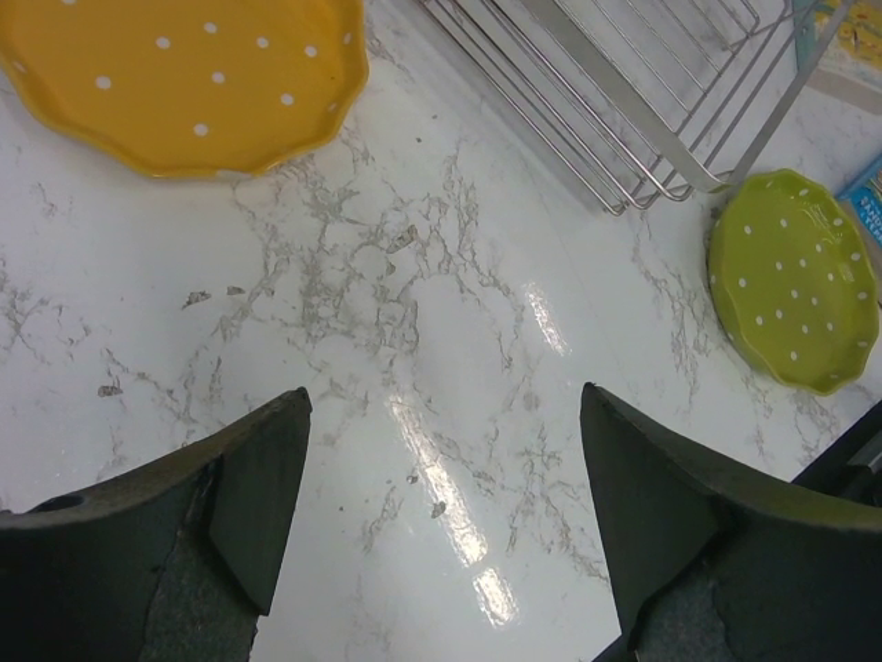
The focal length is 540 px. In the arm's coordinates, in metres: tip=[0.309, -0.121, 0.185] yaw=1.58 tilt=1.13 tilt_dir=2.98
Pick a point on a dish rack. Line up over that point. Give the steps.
Dish rack: at (638, 104)
Where the gripper would land: (340, 427)
Error right in the image ≈ 0.135 m
Error up in the image ≈ 0.170 m
Image right, in the arm's axes = (cos(yaw), sin(yaw)) = (cos(1.58), sin(1.58)) = (-0.009, 1.000)
Image up, in the arm's axes = (-sin(yaw), cos(yaw)) = (-1.000, -0.009)
Move = error right × image right + error up × image up = 0.135 × (-0.009, 1.000) + 0.170 × (-1.000, -0.009) = (-0.171, 0.133) m
Target = tip + move = (0.309, -0.121) + (-0.171, 0.133) = (0.138, 0.012) m
Length of the move = √((-0.171)² + 0.133²) = 0.217 m
Lined up before moving (within 0.02 m)? 0.217 ≥ 0.02, so no
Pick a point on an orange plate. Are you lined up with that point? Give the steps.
Orange plate: at (188, 88)
Where the gripper would land: (340, 427)
Error right in the image ≈ -0.096 m
Error up in the image ≈ 0.183 m
Image right, in the arm's axes = (cos(yaw), sin(yaw)) = (cos(1.58), sin(1.58)) = (-0.009, 1.000)
Image up, in the arm's axes = (-sin(yaw), cos(yaw)) = (-1.000, -0.009)
Move = error right × image right + error up × image up = -0.096 × (-0.009, 1.000) + 0.183 × (-1.000, -0.009) = (-0.182, -0.098) m
Target = tip + move = (0.309, -0.121) + (-0.182, -0.098) = (0.127, -0.219) m
Length of the move = √((-0.182)² + (-0.098)²) = 0.207 m
Lined up (within 0.02 m)? 0.207 ≥ 0.02, so no
